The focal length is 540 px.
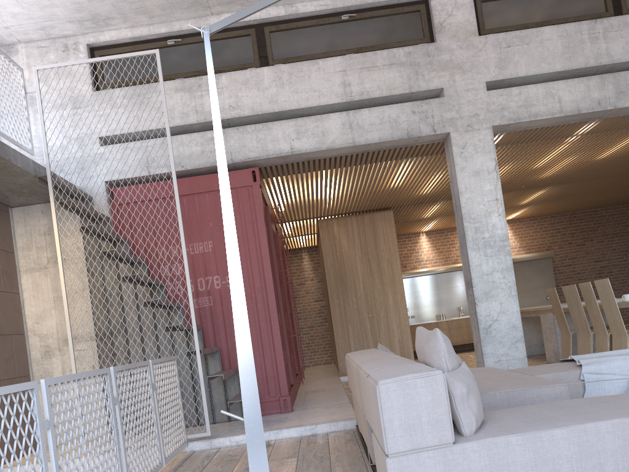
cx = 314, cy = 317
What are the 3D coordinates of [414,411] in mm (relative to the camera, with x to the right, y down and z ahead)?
(472, 446, 2550)

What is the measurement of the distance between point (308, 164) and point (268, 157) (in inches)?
39.7

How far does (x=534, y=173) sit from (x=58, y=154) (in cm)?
758

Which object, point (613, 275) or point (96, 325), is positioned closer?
point (96, 325)

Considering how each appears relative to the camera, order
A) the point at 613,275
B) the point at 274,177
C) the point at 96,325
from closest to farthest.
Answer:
the point at 96,325, the point at 274,177, the point at 613,275

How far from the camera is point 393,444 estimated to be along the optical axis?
2548 mm

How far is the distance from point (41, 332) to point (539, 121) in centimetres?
670

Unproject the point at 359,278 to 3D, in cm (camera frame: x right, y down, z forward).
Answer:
(88, -76, 1053)

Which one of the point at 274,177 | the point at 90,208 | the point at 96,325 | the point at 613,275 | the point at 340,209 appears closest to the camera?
the point at 90,208

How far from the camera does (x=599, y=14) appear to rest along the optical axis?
674 cm

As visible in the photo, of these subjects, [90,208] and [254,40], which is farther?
[254,40]

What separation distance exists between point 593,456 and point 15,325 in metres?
6.20

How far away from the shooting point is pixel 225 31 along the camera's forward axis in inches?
267

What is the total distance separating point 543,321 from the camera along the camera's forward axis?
8.74 m

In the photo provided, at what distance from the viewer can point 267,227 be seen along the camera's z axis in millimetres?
7543

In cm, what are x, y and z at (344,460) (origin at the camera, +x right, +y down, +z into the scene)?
(24, 115, 432)

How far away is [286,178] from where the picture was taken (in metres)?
7.65

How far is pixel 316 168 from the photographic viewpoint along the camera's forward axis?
24.1 ft

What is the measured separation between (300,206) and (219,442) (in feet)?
16.8

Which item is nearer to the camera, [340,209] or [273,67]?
[273,67]

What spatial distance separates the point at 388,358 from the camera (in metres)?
3.75

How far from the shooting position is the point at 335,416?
585 cm

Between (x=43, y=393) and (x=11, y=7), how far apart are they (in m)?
5.37
